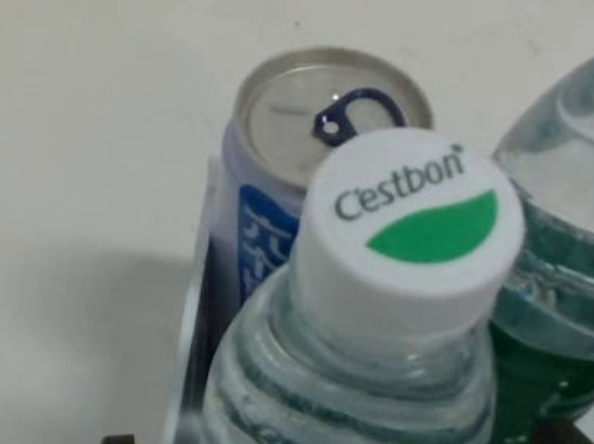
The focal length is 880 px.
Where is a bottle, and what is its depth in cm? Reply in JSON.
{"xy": [349, 396], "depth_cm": 15.3}
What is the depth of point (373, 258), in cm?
13.0
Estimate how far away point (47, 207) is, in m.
0.373
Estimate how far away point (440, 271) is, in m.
0.129
